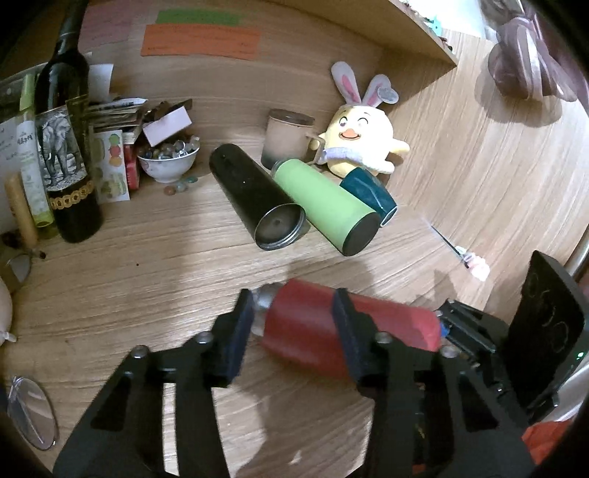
What's the distance from my viewpoint to the surface at (328, 396)?
~5.6 in

What's the distance from my viewpoint to the surface at (338, 132)?
~17.1 in

What's the distance from my viewpoint to the surface at (258, 163)?
~17.5 in

What's the distance from my viewpoint to the surface at (125, 297)?
~6.3 in

What's the distance from my viewpoint to the surface at (297, 118)?
~14.5 in

What's the distance from my viewpoint to the surface at (124, 330)?
~5.4 in

Find the depth of the surface at (201, 158).
~15.8 in

